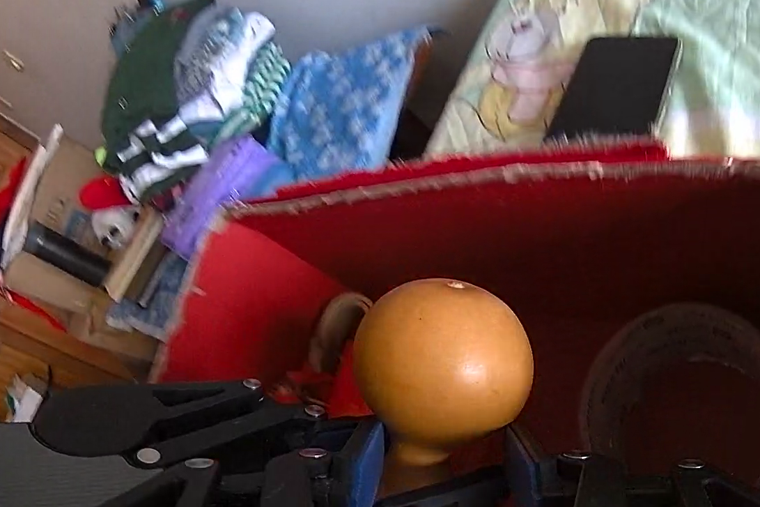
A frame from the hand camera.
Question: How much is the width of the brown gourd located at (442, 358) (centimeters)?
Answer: approx. 5.0 cm

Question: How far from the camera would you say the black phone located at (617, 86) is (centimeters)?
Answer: approx. 30.9 cm

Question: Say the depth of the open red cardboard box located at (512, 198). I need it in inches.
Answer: approx. 6.8 in

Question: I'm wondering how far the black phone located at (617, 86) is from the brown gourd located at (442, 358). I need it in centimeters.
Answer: approx. 26.1 cm

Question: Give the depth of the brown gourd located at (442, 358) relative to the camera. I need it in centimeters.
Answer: approx. 13.2 cm

